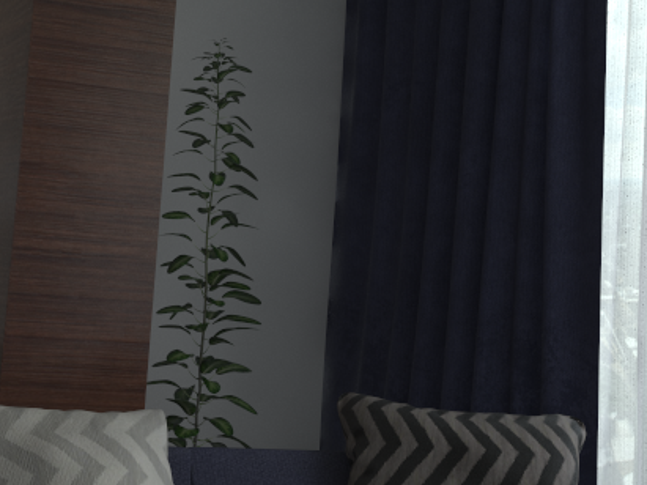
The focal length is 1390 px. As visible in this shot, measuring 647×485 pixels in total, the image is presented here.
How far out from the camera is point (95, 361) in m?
4.12

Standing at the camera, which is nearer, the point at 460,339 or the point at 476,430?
the point at 476,430

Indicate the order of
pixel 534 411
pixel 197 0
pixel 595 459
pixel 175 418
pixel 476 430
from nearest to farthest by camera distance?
pixel 476 430
pixel 595 459
pixel 534 411
pixel 175 418
pixel 197 0

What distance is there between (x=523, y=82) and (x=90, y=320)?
1.64m

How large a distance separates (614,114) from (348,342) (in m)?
1.61

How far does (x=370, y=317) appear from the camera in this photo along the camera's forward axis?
17.5 ft

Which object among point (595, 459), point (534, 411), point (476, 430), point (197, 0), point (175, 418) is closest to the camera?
point (476, 430)

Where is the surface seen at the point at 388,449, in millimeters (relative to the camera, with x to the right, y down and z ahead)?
(146, 482, 3355)

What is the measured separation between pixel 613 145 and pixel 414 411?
1.34 meters

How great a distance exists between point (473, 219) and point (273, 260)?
1.04 meters

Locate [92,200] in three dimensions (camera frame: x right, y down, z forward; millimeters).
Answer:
(-688, -122, 4105)

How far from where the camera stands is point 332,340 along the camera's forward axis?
18.4 ft

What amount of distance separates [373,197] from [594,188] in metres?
1.31

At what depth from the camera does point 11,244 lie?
13.1ft

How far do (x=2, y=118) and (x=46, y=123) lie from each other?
0.25 m

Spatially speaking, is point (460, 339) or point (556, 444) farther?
point (460, 339)

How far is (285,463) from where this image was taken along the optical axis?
11.1 ft

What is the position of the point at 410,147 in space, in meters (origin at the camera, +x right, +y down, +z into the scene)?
(0.31, -0.35, 5.17)

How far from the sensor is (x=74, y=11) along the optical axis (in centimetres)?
407

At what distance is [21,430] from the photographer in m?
2.92

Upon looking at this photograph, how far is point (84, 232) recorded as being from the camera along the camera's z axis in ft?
13.4

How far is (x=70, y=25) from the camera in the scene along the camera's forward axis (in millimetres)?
4065

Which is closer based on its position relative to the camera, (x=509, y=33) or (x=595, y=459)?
(x=595, y=459)
